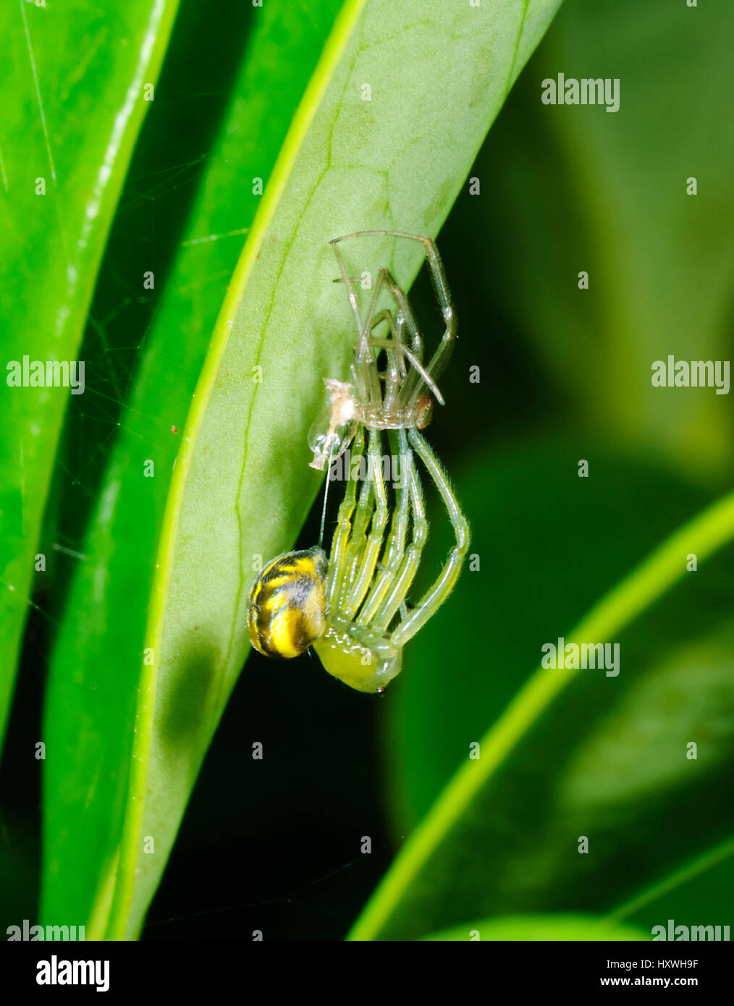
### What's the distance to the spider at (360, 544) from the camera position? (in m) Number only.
0.051

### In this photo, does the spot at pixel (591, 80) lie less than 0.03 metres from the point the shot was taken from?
no

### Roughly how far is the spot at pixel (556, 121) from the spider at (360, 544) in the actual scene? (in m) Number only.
0.022

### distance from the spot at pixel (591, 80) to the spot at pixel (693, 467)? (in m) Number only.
0.019

